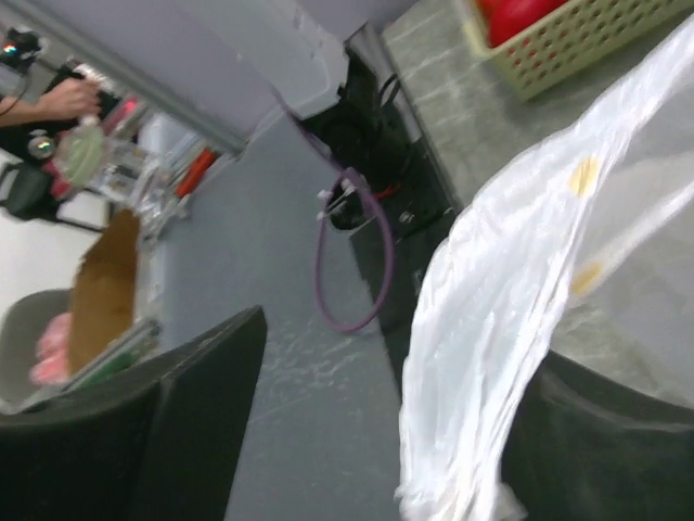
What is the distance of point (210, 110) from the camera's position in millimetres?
776

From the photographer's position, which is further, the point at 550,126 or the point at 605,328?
the point at 550,126

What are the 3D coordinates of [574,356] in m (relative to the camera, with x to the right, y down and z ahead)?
(0.178, 0.075, 0.353)

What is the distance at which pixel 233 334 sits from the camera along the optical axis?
0.125m

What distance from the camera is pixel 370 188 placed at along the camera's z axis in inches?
21.25

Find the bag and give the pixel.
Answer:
(504, 294)

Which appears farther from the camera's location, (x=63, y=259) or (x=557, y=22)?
(x=63, y=259)

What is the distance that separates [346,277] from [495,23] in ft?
0.989

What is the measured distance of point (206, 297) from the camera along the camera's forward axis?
0.717m

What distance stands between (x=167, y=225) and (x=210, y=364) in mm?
841

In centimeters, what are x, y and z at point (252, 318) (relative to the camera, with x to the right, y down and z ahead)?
(-2.8, 1.7, 14.1)

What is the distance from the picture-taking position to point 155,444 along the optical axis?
85 millimetres

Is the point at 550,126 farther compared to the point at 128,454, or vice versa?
the point at 550,126

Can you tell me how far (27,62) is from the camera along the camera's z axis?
79.6cm

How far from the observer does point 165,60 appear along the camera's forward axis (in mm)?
699

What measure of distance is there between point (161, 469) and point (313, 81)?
37.3cm

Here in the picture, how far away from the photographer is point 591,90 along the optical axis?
0.425m

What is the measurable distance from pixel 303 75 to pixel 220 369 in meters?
0.341
